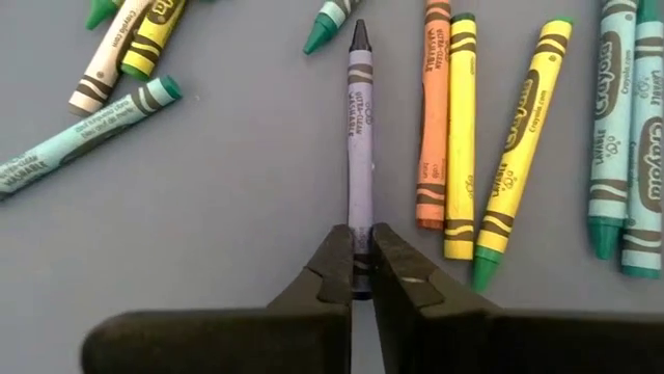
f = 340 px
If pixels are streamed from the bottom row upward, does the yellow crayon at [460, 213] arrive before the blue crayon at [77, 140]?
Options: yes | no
yes
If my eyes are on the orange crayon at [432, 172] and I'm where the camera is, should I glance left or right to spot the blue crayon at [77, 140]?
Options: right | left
left
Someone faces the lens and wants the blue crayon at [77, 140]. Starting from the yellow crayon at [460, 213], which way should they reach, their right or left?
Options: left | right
right
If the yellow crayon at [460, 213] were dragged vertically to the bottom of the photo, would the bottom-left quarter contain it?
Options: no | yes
no
